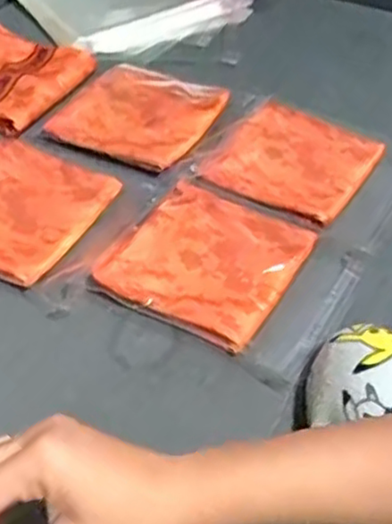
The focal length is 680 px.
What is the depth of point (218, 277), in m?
0.477
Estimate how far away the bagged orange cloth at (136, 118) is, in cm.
60.8
